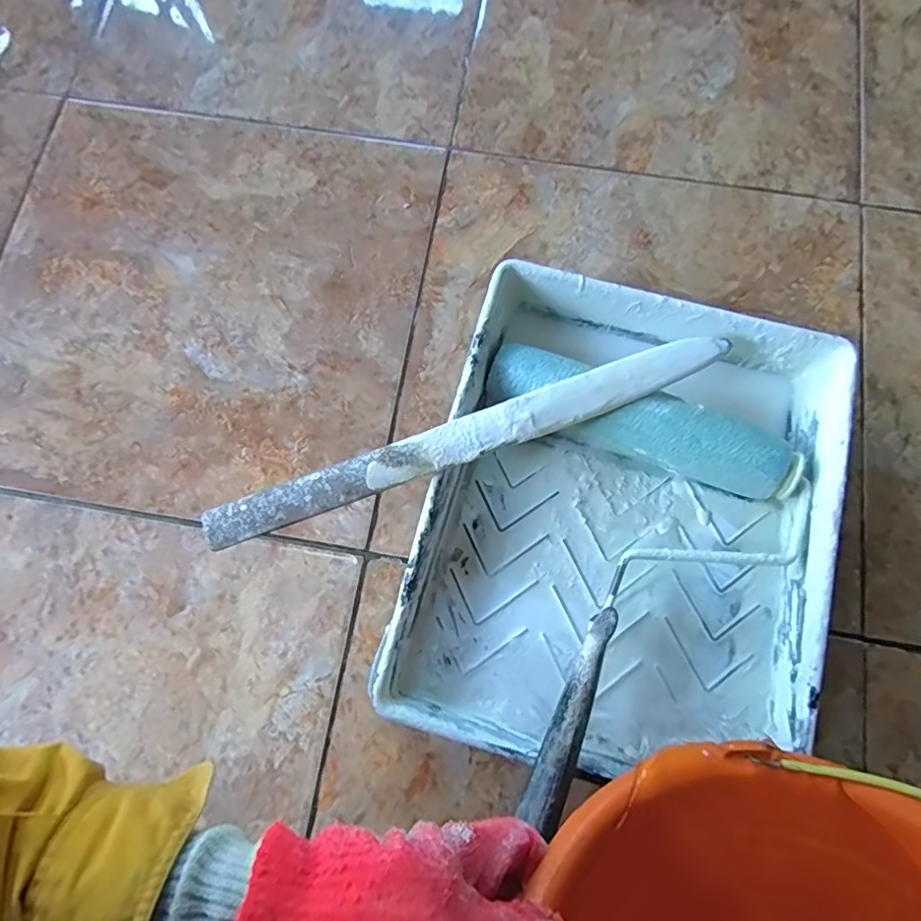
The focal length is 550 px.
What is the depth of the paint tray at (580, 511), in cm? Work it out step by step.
Opposite edges: (698, 302), (583, 771)
Real size ~ 37.0 cm
Apparent size = sqrt((698 - 583)**2 + (771 - 302)**2) = 483 px
Distance = focal length * real size / apparent size = 550 * 37.0 / 483 = 42.1 cm
